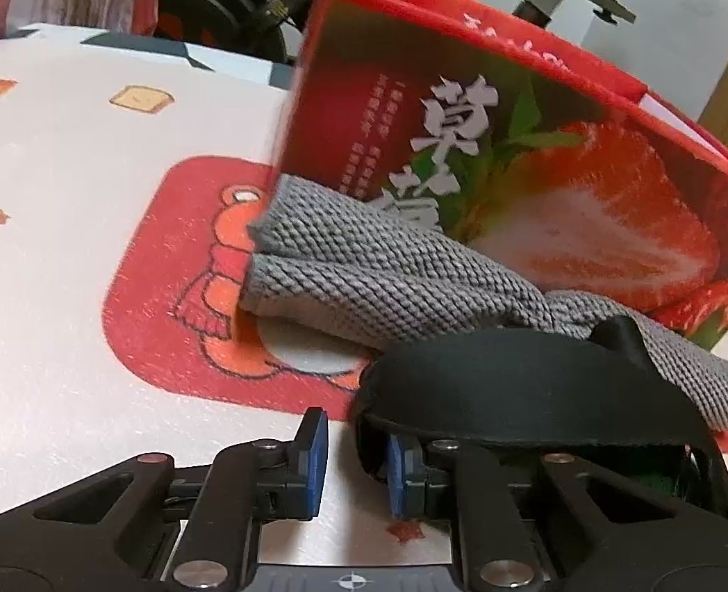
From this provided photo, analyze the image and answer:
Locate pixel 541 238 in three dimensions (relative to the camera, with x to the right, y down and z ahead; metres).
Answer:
(0.083, -0.027, 0.232)

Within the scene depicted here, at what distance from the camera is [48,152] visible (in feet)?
0.816

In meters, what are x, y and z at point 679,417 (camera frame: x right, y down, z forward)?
(0.098, 0.037, 0.136)

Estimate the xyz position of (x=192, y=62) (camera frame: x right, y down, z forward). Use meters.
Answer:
(-0.158, -0.215, 0.425)

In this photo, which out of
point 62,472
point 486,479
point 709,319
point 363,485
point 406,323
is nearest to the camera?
point 486,479

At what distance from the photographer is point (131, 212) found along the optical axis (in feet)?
0.772

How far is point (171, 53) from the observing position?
0.434 meters

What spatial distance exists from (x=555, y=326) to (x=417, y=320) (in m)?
0.077

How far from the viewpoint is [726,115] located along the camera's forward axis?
619 millimetres

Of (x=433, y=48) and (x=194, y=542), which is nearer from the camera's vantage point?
(x=194, y=542)

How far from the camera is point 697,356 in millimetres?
245

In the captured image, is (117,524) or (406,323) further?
(406,323)

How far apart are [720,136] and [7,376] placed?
877mm

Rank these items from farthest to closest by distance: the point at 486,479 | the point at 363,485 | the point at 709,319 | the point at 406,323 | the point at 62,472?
the point at 709,319 → the point at 406,323 → the point at 363,485 → the point at 62,472 → the point at 486,479

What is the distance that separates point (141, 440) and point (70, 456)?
0.025m

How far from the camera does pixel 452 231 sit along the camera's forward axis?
0.750 ft

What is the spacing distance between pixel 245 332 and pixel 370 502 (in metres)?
0.084

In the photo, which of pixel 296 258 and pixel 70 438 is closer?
pixel 70 438

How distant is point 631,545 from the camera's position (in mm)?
60

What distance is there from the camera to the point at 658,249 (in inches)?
9.43

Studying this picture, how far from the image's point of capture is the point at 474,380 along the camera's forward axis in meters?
0.144

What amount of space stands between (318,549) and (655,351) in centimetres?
19.6

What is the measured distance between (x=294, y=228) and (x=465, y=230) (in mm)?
83
